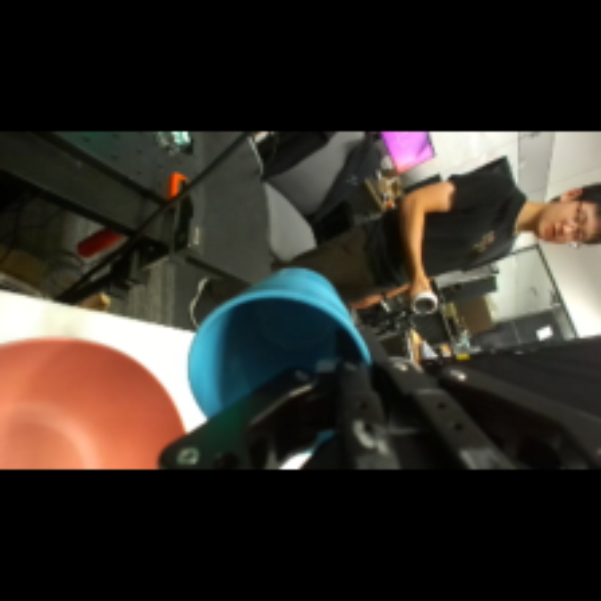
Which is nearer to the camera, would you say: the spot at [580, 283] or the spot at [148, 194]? The spot at [148, 194] sits closer.
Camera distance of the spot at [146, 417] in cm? 23.7 cm.
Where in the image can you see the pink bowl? [81, 403]
